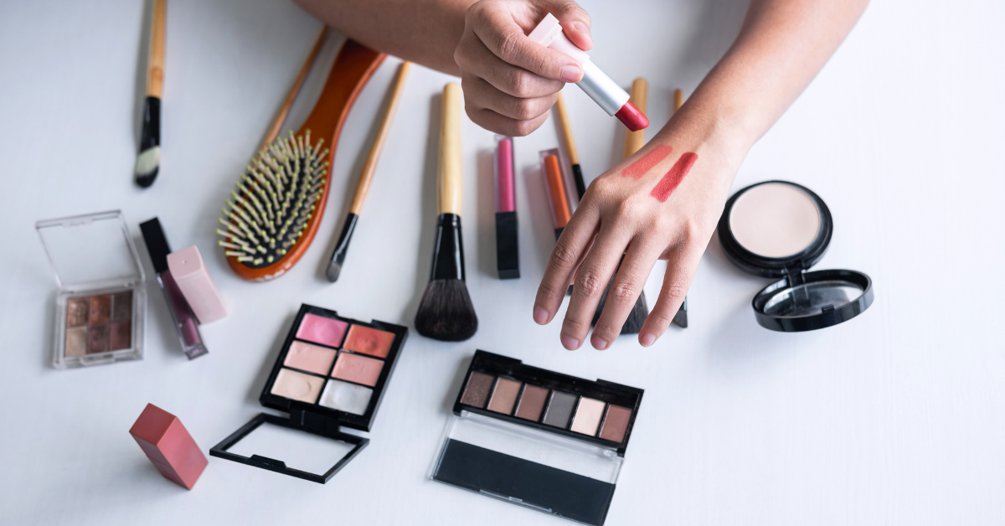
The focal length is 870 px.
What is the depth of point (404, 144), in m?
0.624
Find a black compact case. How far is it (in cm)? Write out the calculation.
Position in the image: (316, 410)
Edge pixels: (253, 465), (394, 324)
Span in pixels = sqrt((394 - 253)^2 + (465 - 324)^2) = 199 px
True span: about 12.0 cm
Distance = focal length * true span / span in pixels = 870 * 12.0 / 199 = 52.5 cm
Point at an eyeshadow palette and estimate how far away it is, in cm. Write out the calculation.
Position in the image: (326, 384)
Edge pixels: (253, 464), (378, 323)
Span in pixels = sqrt((378 - 253)^2 + (464 - 323)^2) = 188 px
True span: about 11.7 cm
Distance = focal length * true span / span in pixels = 870 * 11.7 / 188 = 54.1 cm
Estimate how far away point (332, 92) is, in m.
0.646
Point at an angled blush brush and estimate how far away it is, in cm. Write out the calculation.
Position in the image: (447, 247)
Edge pixels: (445, 340), (451, 83)
Span in pixels = sqrt((451 - 445)^2 + (340 - 83)^2) = 257 px
True span: about 16.5 cm
Distance = focal length * true span / span in pixels = 870 * 16.5 / 257 = 55.9 cm
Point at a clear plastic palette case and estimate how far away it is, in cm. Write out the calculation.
Position in the image: (95, 289)
Edge pixels: (87, 214), (104, 363)
Span in pixels = sqrt((104 - 87)^2 + (363 - 214)^2) = 150 px
True span: about 10.1 cm
Distance = focal length * true span / span in pixels = 870 * 10.1 / 150 = 58.6 cm
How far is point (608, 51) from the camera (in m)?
0.637
